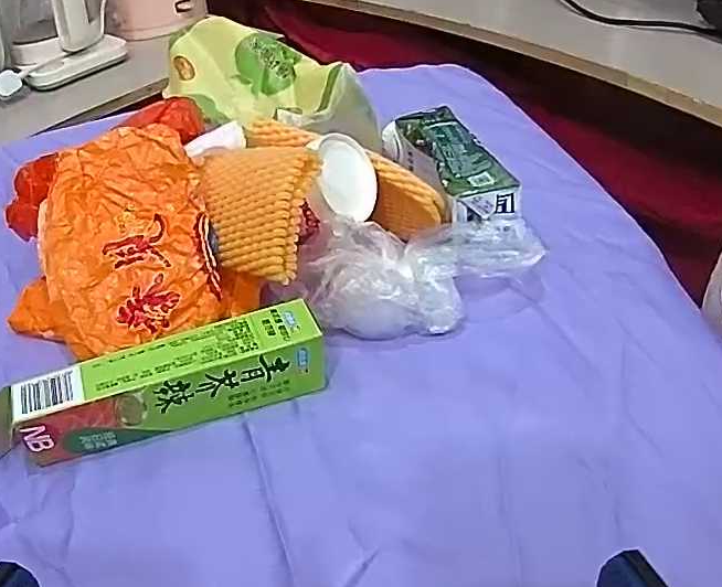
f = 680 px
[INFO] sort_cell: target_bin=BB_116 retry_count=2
Input: The purple cloth located at x=290, y=550 to the long green box located at x=156, y=399, how far?
Output: It's about 9.1 centimetres.
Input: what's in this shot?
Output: A pile of crumpled bags, foam netting, cartons and other packaging sits on a cloth-covered surface, with counters behind it.
Input: I want to know how far the surface at x=265, y=136 is from the white paper cup located at x=347, y=179.
Output: Somewhere around 7.7 centimetres.
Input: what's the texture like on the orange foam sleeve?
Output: It has a bumpy, net-like mesh texture.
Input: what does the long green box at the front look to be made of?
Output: It looks like thin printed cardboard.
Input: Looking at this photo, would you say the small green carton located at x=454, y=163 is nearer to the camera than the yellow-green bag located at x=266, y=71?
Output: yep
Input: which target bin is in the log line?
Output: BB_116
